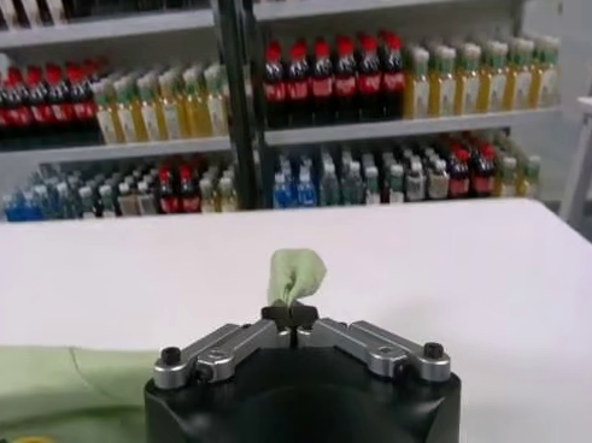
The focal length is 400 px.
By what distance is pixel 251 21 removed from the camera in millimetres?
1093

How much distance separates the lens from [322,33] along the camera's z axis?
1394 millimetres

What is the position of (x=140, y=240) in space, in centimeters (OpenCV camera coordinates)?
(-21.6, 2.6, 54.4)

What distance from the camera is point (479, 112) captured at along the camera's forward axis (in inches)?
48.09

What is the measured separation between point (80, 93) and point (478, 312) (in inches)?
50.75

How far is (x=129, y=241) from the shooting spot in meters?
0.543

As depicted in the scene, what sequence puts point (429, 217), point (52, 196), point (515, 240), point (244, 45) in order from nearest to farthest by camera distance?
point (515, 240)
point (429, 217)
point (244, 45)
point (52, 196)

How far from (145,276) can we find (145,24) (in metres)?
0.943

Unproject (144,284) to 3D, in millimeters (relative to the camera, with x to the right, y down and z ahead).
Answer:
(-175, 73, 450)

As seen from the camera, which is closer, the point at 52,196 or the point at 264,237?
the point at 264,237

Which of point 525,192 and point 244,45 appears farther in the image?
point 525,192

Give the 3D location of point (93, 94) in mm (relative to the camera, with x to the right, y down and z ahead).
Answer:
(-638, -399, 1228)

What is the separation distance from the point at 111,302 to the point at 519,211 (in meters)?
0.517

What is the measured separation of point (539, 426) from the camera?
0.897ft

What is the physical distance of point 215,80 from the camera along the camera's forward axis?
120.9 centimetres

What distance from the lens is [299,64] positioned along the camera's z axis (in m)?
1.188

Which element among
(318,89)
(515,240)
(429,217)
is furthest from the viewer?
(318,89)

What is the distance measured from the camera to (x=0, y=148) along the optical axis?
50.62 inches

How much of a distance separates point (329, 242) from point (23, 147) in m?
1.254

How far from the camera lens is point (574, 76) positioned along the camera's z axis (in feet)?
3.718

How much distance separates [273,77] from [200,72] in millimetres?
235

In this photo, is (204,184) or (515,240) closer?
(515,240)

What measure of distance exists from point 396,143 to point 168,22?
33.68 inches
